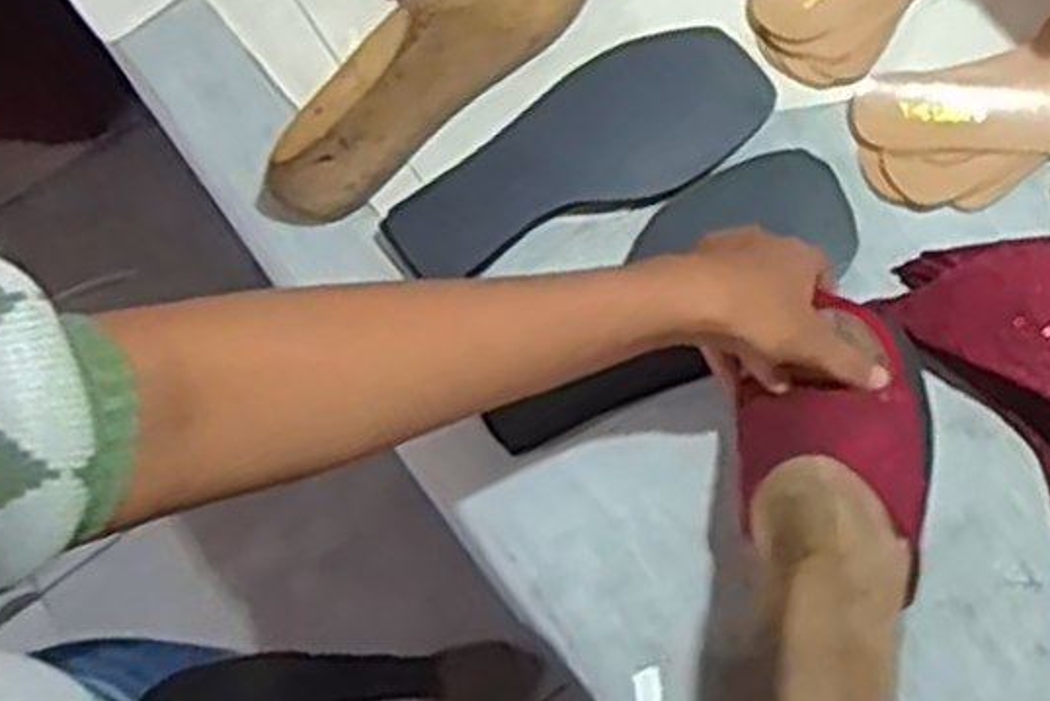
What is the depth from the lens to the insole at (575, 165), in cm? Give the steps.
Opposite edges: (404, 271), (746, 52)
Actual span across the view ~ 21.8 cm
Apparent span = sqrt((746 - 404)**2 + (271 - 52)**2) = 406 px
Focal length ~ 1320 px
Distance from the camera = focal length * actual span / apparent span = 1320 * 21.8 / 406 = 70.9 cm
